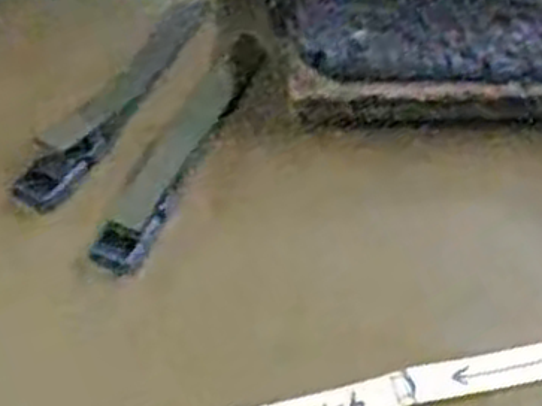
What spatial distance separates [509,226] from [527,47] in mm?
85

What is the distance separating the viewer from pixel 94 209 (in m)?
0.50

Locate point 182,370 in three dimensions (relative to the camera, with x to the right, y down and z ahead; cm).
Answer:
(-3.7, 7.1, 46.3)

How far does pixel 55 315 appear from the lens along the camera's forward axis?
1.535 feet

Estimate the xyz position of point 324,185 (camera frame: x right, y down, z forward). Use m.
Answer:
(0.024, -0.008, 0.489)

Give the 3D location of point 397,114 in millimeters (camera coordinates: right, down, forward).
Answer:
(57, -40, 493)

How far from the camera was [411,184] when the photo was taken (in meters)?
0.48

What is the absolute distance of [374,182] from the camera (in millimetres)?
486

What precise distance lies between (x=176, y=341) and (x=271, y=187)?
8.1 centimetres

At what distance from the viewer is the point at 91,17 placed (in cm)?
57.0

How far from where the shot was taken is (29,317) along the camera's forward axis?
0.47 m

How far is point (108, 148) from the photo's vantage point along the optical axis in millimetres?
516

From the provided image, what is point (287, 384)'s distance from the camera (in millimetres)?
459

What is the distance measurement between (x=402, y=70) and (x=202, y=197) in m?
0.11

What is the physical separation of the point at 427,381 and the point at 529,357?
0.147 ft

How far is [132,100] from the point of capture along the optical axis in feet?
1.75
